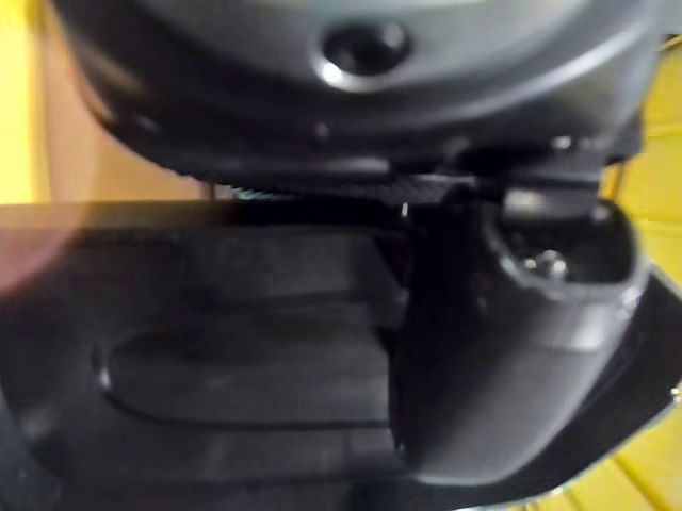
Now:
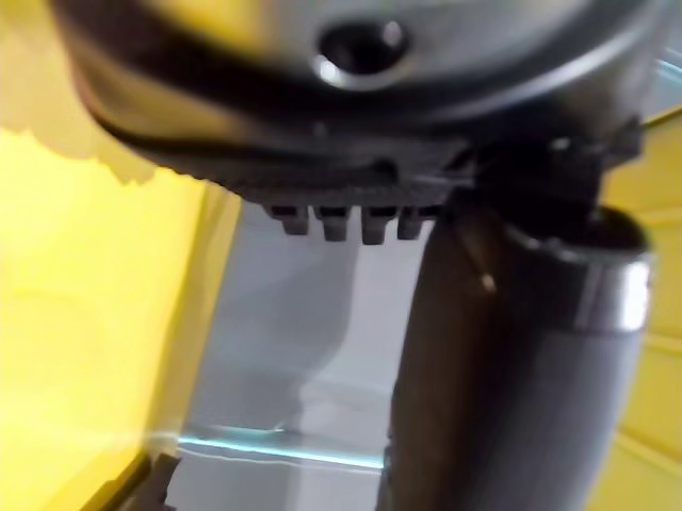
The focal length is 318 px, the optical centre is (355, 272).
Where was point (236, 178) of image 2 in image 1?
on the gripper
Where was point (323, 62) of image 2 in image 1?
moved
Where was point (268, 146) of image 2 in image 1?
on the gripper
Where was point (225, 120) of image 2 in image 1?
moved
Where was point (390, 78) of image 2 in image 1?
moved
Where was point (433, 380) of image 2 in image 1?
on the gripper
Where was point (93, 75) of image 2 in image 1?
on the gripper
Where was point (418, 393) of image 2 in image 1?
on the gripper
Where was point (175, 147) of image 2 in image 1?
on the gripper
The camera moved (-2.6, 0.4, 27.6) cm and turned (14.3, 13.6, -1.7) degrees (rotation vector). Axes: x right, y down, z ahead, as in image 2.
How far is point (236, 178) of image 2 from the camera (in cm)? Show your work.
In image 1: it moves with the camera, so can't triangulate
Depth: about 6.0 cm
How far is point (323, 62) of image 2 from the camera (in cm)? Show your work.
In image 1: it moved, so can't triangulate
Depth: about 4.3 cm
